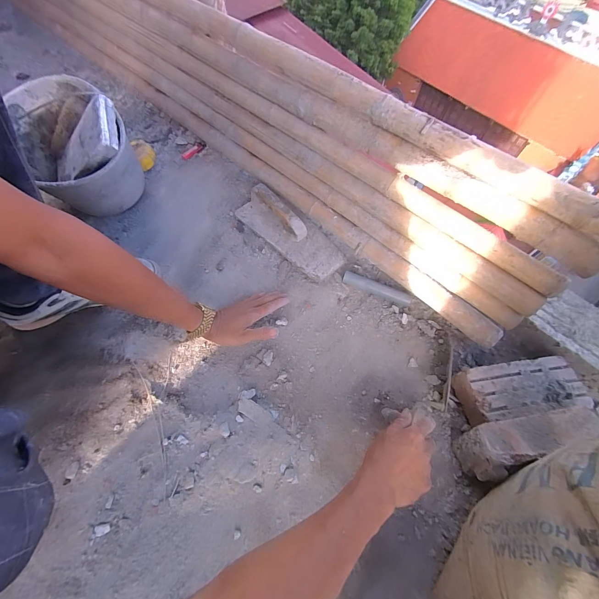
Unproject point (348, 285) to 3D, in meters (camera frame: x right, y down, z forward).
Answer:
(0.107, -0.030, 0.613)

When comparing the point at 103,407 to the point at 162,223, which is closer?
the point at 103,407

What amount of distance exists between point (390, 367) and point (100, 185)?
653mm

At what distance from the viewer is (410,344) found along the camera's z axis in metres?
0.56

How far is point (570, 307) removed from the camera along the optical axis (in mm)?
536

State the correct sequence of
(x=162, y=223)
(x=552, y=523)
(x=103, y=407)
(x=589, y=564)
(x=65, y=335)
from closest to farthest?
(x=589, y=564)
(x=552, y=523)
(x=103, y=407)
(x=65, y=335)
(x=162, y=223)

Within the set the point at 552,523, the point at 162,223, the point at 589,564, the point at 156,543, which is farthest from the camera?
the point at 162,223

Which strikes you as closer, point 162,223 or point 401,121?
point 401,121

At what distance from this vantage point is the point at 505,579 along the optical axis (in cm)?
31.2

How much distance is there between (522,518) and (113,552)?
1.733ft

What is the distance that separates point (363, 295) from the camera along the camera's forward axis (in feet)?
2.00

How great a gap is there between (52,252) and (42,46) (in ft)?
4.27

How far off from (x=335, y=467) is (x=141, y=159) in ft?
2.67

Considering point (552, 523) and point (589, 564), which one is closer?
point (589, 564)

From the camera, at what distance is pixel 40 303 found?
47.2 cm

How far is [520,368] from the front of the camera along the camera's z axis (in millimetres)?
493

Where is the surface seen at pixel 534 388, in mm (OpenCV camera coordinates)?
(395, 149, 476)

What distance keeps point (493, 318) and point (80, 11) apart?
53.14 inches

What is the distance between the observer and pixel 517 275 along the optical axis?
0.45 m

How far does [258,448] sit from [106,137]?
1.940 ft

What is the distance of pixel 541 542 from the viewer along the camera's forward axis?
0.29 m

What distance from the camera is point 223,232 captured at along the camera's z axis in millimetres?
673

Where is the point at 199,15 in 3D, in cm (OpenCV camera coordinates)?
(-20.7, -58.7, 58.4)
